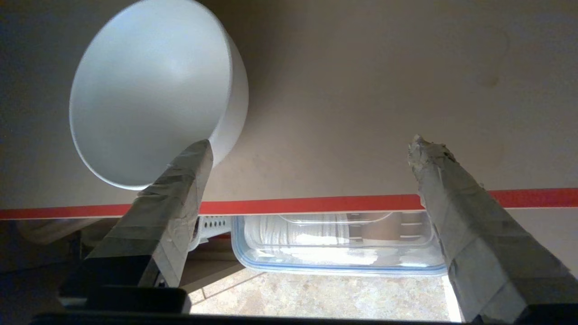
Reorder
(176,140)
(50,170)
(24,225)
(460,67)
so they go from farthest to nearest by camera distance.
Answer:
1. (24,225)
2. (50,170)
3. (176,140)
4. (460,67)

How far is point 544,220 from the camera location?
0.682 ft

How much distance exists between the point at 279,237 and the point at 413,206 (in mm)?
259

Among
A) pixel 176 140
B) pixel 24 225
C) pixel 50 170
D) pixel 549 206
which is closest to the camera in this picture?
pixel 549 206

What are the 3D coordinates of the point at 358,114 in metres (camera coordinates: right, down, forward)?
(0.045, -0.032, 0.194)

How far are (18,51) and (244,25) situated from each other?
261mm

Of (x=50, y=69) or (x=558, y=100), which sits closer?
(x=558, y=100)

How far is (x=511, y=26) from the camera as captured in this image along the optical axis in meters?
0.172

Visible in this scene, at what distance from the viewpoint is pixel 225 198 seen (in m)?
0.212

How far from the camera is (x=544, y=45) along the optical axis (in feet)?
0.543

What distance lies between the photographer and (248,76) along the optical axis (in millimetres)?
220

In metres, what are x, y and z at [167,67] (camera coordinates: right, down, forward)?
(-0.092, -0.072, 0.216)

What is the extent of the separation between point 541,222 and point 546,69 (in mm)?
114

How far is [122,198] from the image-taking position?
238 millimetres

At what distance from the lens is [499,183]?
0.164 meters

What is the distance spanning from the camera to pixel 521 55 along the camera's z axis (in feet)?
0.553

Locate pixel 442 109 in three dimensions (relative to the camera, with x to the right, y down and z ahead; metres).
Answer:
(0.094, -0.034, 0.178)

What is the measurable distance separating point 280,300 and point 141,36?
2.141 feet

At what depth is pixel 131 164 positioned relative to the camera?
0.607ft

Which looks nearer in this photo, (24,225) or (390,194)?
(390,194)

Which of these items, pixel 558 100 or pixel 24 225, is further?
pixel 24 225

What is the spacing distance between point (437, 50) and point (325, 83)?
2.89 inches

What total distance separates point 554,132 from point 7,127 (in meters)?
0.453
